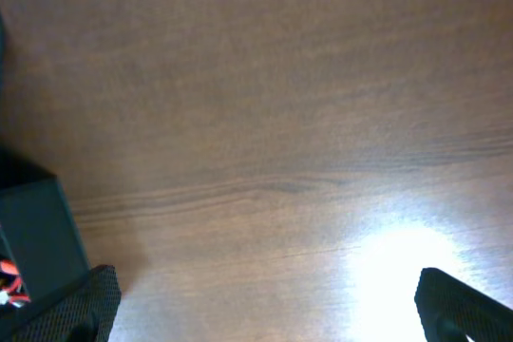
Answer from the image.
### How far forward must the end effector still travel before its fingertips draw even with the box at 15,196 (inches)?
7.2 inches.

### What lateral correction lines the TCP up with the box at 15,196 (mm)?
243 millimeters to the left.

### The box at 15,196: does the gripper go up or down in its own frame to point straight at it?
Down.

